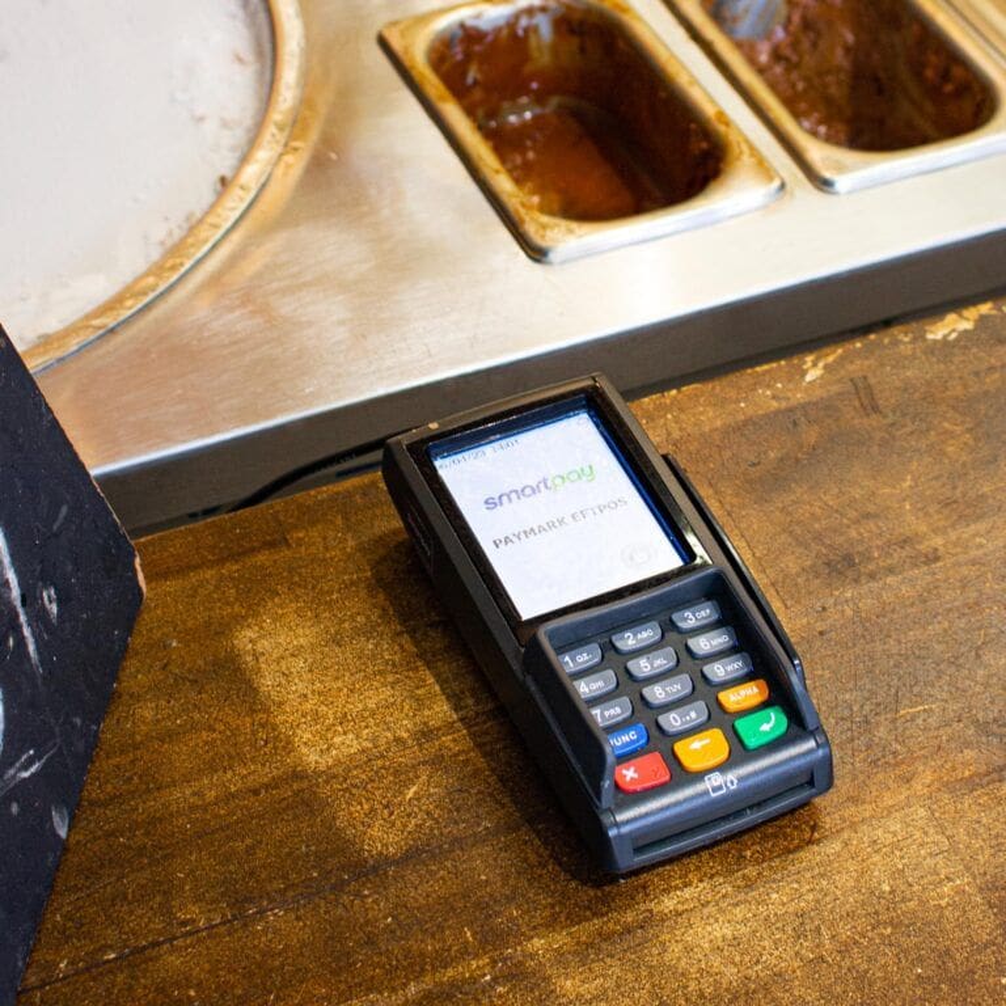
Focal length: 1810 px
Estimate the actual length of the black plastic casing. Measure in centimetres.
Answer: About 15.7 cm, I think.
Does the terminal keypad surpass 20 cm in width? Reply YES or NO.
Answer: NO.
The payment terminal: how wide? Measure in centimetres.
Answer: roughly 8.6 cm
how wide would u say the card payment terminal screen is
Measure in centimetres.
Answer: 6.1 cm, roughly.
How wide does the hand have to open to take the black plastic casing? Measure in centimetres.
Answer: About 8.5 cm across.
